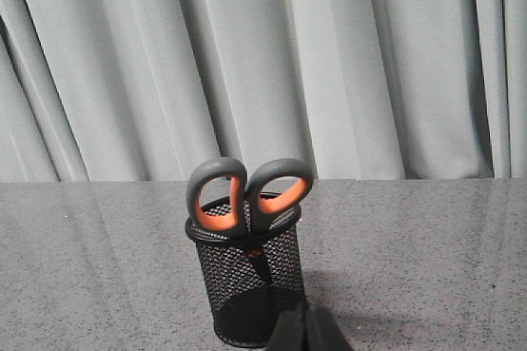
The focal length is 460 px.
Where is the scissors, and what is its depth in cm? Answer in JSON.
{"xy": [267, 206], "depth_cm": 31.1}
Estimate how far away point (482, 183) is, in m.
0.595
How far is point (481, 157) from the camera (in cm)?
65.0
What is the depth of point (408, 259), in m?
0.452
